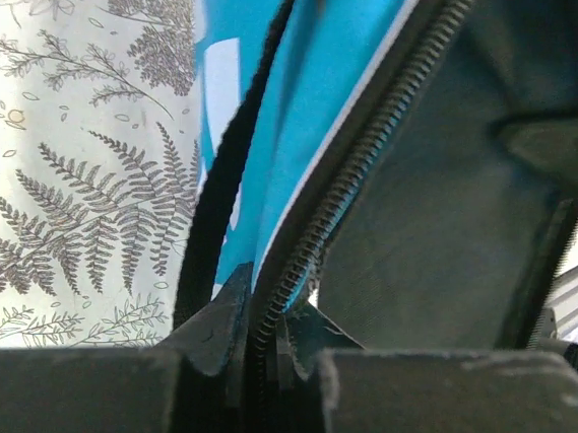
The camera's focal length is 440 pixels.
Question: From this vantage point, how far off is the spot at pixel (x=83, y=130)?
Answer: 25.6 centimetres

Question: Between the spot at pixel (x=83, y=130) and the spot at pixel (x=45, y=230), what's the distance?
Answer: 6.3 centimetres

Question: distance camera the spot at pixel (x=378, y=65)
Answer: 8.7 centimetres

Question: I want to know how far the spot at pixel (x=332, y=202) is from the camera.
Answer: 9.0 centimetres

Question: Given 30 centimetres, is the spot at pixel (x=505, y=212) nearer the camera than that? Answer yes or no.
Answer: Yes

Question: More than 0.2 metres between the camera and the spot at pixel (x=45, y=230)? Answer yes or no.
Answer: Yes

